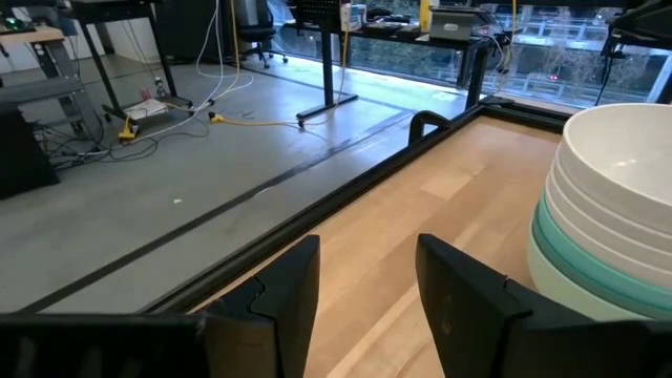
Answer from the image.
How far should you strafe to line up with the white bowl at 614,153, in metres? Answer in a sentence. The lateral offset of the white bowl at 614,153 from the gripper fingertips is 0.225 metres to the right.
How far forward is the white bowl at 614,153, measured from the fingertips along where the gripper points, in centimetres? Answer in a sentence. Along the gripper's pointing direction, the white bowl at 614,153 lies ahead of the fingertips by 18.6 centimetres.
